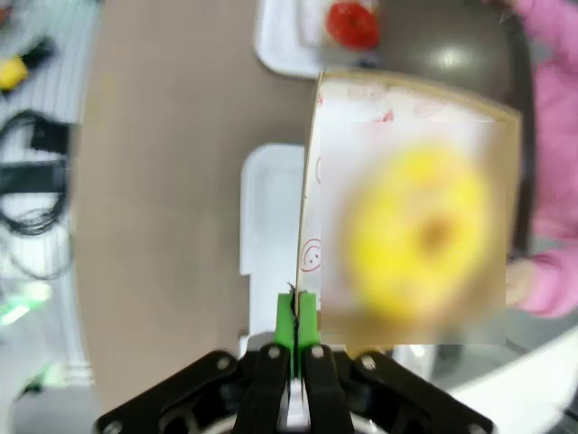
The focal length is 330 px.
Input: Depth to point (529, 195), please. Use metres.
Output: around 0.334 metres
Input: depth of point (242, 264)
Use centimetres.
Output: around 44.6 centimetres
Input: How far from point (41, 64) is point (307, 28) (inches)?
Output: around 20.1 inches
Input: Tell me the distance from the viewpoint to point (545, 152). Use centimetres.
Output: around 45.6 centimetres
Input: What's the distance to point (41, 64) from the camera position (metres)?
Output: around 0.445 metres
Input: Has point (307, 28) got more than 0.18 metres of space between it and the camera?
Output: yes
